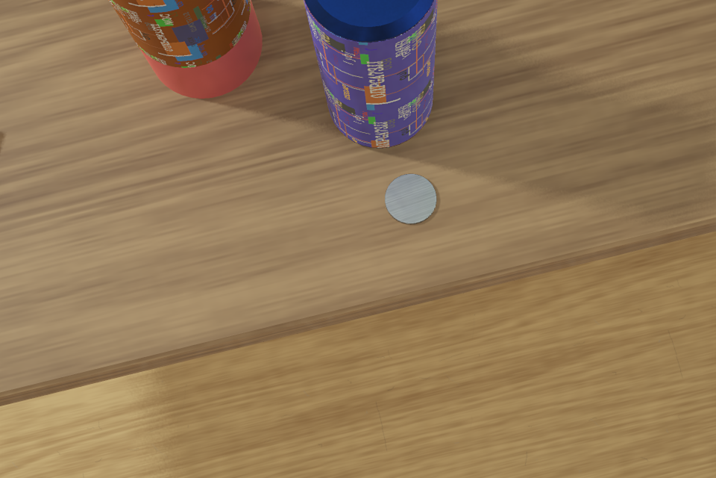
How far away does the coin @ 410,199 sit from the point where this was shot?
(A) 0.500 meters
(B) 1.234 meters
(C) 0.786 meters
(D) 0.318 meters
A

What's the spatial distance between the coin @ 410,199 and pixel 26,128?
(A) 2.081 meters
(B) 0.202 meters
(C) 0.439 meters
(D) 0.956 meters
B

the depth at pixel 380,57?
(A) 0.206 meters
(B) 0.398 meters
B

